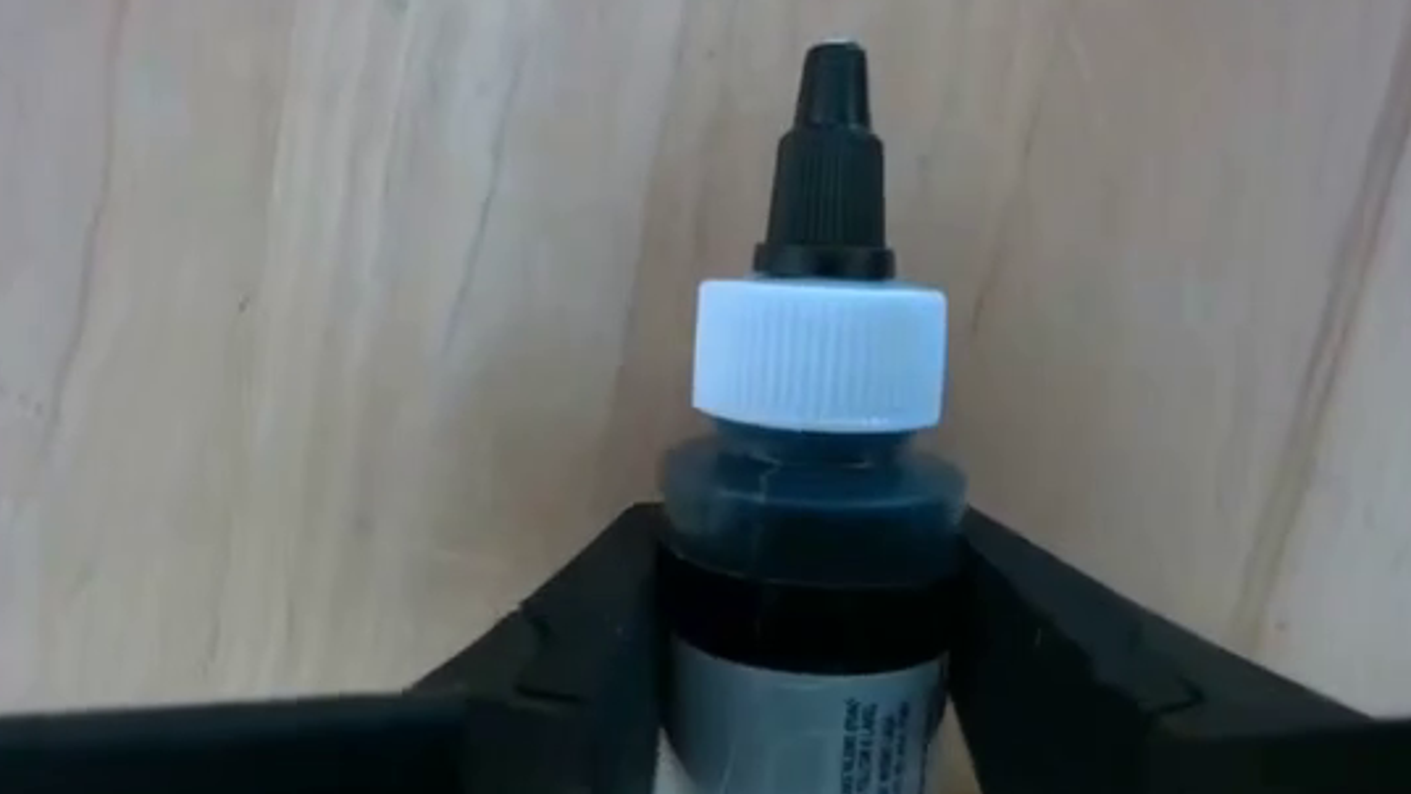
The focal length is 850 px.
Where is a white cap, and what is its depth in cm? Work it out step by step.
Pixel: (815, 356)
Edge pixels: (694, 356), (944, 356)
Apparent size = 944 - 694 = 250 px
Real size ≈ 2.4 cm
Distance from the camera = focal length * real size / apparent size = 850 * 2.4 / 250 = 8.2 cm
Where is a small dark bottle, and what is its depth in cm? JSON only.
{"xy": [813, 571], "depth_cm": 7.8}
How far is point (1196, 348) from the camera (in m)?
0.113
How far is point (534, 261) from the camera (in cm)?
10.5
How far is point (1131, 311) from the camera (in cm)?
11.1
